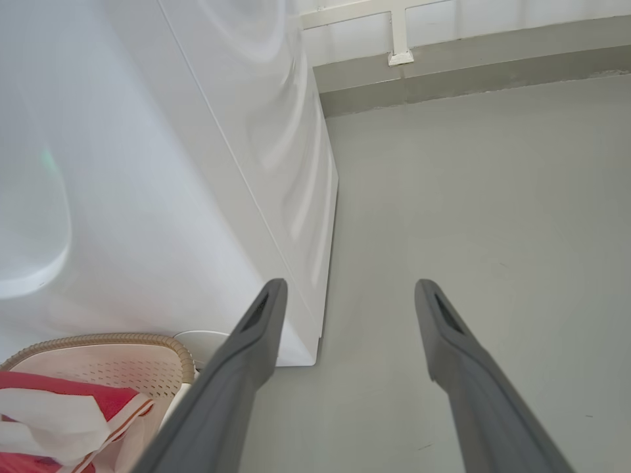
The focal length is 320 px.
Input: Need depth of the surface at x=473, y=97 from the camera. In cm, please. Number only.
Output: 87.0
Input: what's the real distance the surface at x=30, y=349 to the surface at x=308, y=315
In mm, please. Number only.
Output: 341
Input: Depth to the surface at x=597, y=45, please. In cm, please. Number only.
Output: 77.2
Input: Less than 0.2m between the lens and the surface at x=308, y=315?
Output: No.
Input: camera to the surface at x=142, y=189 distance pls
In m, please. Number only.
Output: 0.227
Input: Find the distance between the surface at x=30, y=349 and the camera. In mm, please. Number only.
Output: 398
